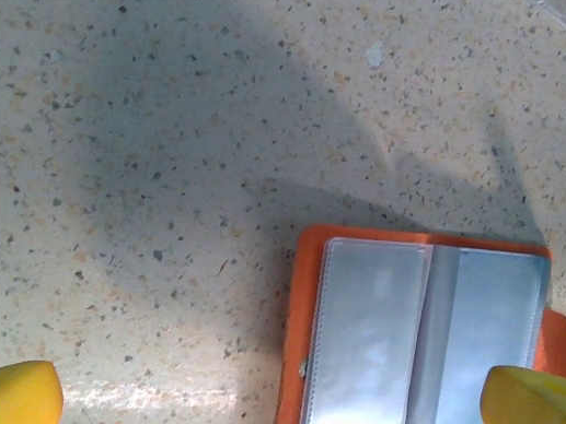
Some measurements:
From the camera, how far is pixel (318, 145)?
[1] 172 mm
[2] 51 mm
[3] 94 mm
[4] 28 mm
[1]
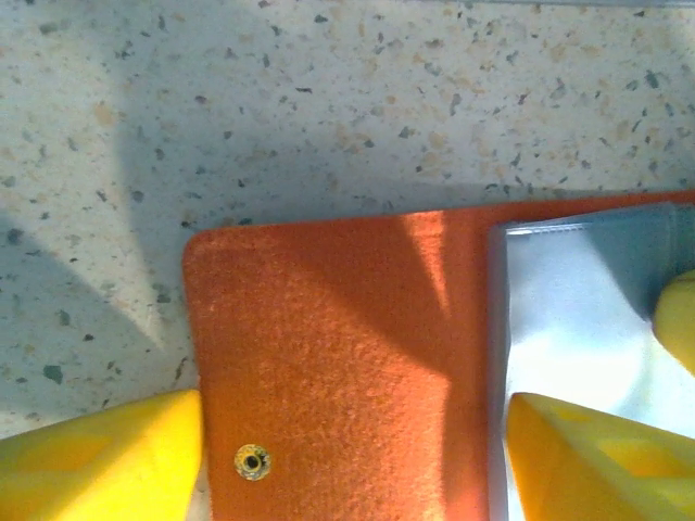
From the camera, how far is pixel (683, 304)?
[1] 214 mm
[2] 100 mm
[2]
